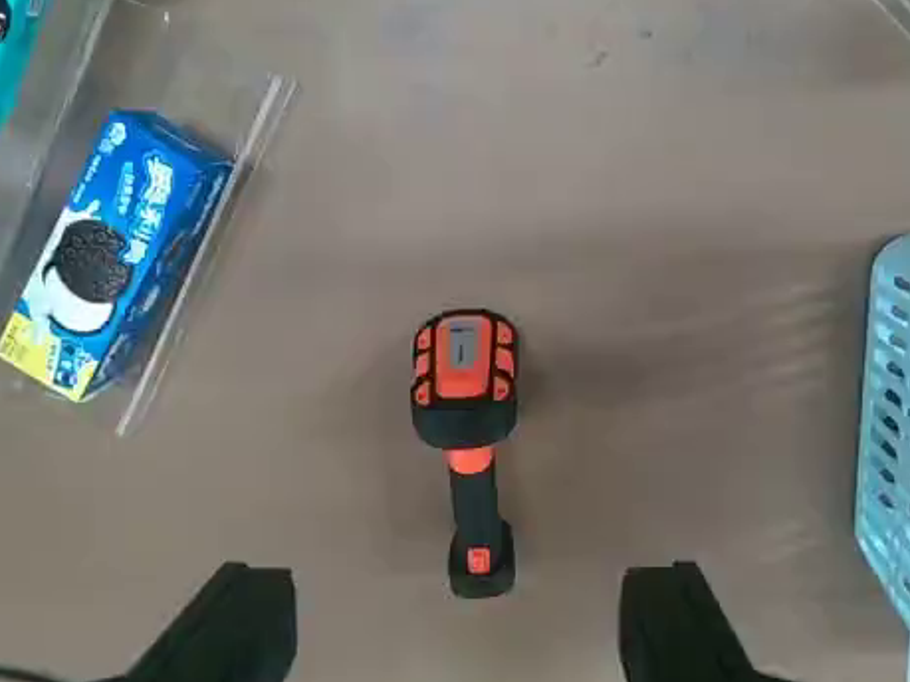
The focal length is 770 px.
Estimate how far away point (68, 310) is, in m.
0.466
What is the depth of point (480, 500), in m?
0.517
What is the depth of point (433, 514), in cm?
60.0
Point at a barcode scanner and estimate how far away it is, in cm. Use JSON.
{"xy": [462, 397], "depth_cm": 48.5}
